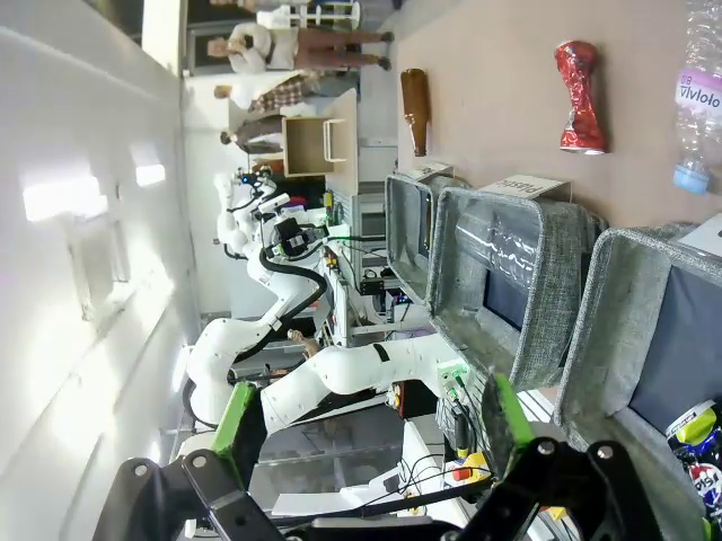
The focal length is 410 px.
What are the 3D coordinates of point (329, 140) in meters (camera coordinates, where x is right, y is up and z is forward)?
(-0.196, 0.868, 2.503)

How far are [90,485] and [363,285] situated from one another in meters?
2.218

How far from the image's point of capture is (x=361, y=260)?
2.456 m

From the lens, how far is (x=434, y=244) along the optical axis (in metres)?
0.661

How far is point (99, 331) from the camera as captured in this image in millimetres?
2513

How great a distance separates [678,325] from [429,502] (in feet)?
1.956

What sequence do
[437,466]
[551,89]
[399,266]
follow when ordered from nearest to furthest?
[551,89] → [399,266] → [437,466]

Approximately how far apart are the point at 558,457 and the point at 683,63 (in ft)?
1.211

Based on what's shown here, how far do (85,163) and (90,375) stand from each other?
4.932 ft

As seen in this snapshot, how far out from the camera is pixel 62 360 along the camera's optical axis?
6.503 feet

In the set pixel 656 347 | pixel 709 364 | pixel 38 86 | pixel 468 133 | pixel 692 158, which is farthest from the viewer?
pixel 38 86

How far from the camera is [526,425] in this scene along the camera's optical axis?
4.11 inches

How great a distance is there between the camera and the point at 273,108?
449.4 centimetres

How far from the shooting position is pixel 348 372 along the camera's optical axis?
969mm

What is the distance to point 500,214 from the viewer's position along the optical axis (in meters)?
0.608

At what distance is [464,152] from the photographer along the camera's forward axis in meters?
0.708

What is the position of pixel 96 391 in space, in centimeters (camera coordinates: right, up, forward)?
(-180.5, -78.3, 232.3)

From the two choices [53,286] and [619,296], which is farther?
[53,286]

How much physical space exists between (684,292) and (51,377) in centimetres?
264.8

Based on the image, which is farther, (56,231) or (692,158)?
(56,231)

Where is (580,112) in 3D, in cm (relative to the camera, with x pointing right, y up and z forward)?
(22.7, 17.1, 35.9)

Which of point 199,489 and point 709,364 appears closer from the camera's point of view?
point 199,489

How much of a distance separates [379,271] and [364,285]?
0.648ft
